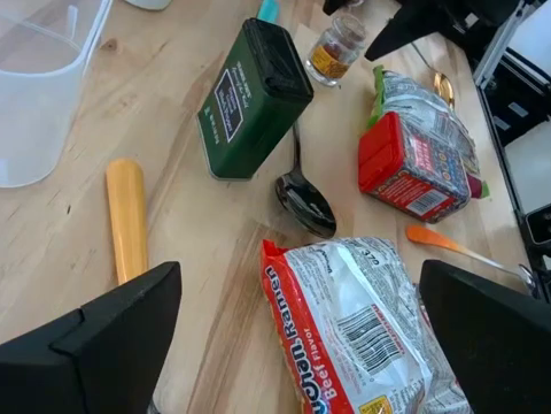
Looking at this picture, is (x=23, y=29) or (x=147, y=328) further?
(x=23, y=29)

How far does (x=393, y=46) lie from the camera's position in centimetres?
32.3

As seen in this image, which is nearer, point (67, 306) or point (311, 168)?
point (67, 306)

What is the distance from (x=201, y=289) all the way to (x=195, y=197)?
0.196ft

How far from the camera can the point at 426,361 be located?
182 millimetres

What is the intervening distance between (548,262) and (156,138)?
1.405 ft

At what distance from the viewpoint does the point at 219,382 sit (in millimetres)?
184

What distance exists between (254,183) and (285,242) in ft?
0.156

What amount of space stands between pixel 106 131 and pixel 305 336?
0.168 metres

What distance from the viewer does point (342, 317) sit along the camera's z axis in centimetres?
19.2

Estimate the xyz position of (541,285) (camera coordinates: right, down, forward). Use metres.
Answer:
(0.277, 0.082, 0.388)

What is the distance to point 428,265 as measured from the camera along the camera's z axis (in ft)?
0.346

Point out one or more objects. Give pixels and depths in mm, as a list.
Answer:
- ramen [351, 328]: 190 mm

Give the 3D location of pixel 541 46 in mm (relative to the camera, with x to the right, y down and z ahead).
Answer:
(2555, -1540, 3602)

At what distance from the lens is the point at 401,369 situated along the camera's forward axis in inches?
7.00

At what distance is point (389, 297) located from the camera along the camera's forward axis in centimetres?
20.6

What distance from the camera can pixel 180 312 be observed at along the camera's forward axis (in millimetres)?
193

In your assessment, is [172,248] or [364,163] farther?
[364,163]
